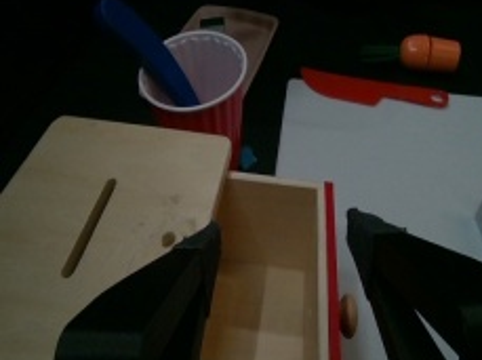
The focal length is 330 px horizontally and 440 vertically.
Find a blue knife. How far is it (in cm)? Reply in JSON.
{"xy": [127, 28], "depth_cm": 25.5}
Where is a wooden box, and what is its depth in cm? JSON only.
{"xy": [118, 201], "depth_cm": 20.2}
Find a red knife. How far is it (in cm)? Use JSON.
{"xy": [369, 91], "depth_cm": 41.4}
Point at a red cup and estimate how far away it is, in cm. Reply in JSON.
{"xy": [190, 66], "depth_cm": 31.9}
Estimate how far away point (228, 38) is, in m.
0.301
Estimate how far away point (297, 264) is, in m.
0.274
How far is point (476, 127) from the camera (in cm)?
37.6
